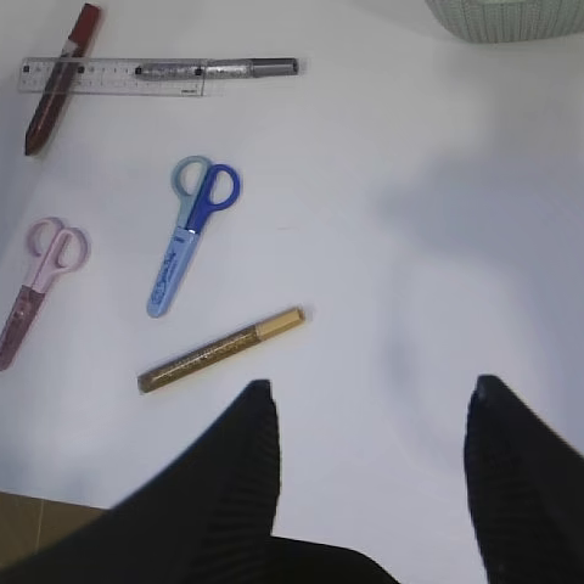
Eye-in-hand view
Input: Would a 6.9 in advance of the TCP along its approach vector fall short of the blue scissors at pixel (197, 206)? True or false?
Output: True.
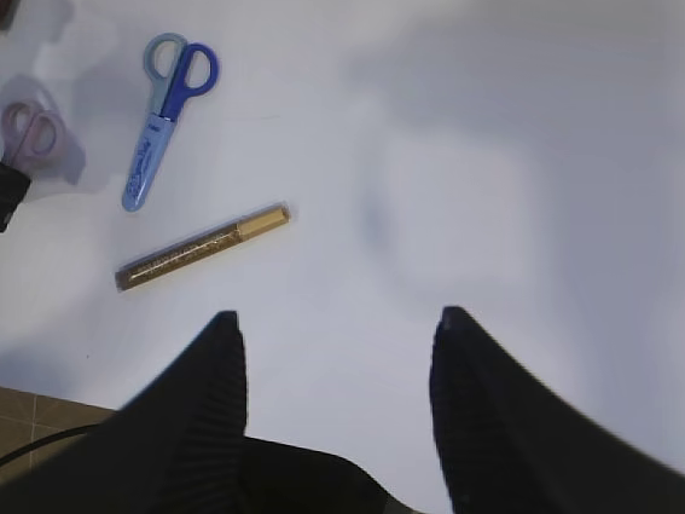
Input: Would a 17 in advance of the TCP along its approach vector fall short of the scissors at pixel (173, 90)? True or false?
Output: False.
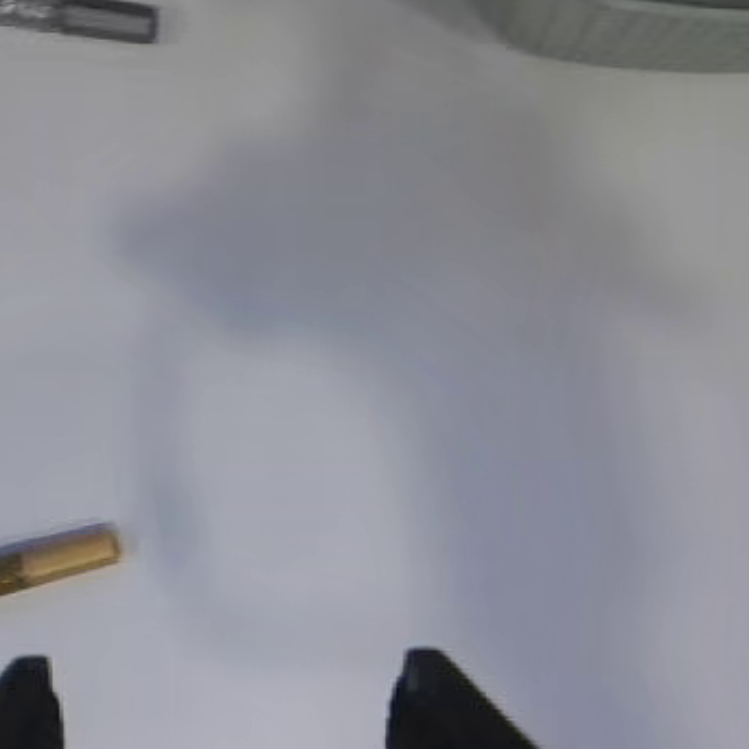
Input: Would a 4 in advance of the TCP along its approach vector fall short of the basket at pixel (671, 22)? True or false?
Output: True.
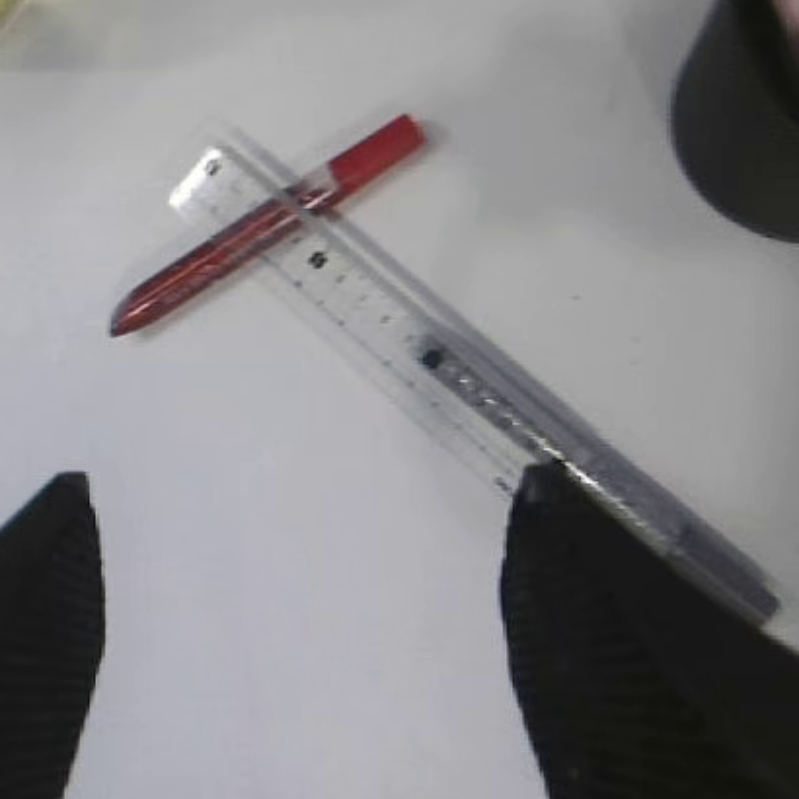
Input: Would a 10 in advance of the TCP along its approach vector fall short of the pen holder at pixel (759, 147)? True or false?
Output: False.
